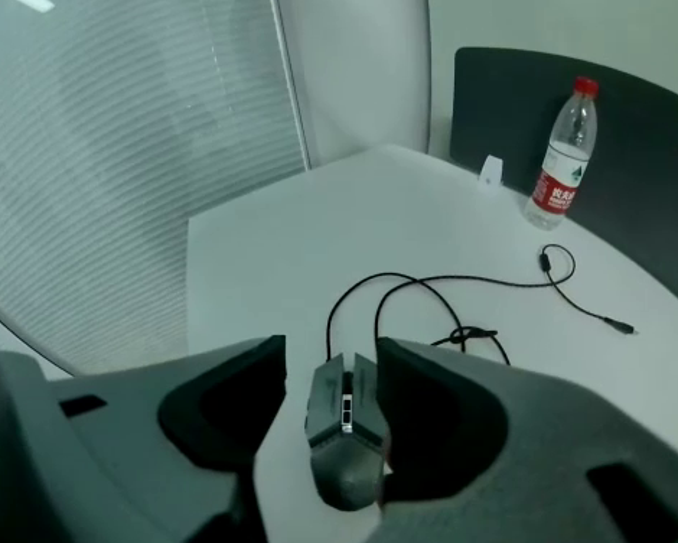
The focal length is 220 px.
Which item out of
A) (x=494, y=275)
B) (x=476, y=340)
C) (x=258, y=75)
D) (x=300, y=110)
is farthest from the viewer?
(x=300, y=110)

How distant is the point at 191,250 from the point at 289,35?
1.558 feet

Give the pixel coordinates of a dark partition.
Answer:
(674, 158)

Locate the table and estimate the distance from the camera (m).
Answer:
(283,230), 0.337 m

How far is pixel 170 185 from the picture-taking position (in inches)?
15.26

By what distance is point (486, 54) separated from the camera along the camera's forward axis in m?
0.19

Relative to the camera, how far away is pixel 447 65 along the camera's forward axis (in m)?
0.36

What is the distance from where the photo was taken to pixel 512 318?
0.19m

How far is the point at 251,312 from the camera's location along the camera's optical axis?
0.24m

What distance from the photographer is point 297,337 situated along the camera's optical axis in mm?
219

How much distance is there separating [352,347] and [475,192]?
1.089 feet

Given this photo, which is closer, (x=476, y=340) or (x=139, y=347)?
(x=476, y=340)

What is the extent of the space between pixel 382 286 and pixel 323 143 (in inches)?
16.68

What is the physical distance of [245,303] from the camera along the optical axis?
252mm

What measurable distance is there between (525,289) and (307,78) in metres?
0.55

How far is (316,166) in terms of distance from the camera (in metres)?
0.52

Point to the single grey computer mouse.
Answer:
[345,425]

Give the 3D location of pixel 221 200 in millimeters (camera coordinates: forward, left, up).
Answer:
(470, 289, 168)

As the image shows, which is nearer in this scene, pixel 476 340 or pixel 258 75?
pixel 476 340

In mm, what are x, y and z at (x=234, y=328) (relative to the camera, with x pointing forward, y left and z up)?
(232, 117, -67)
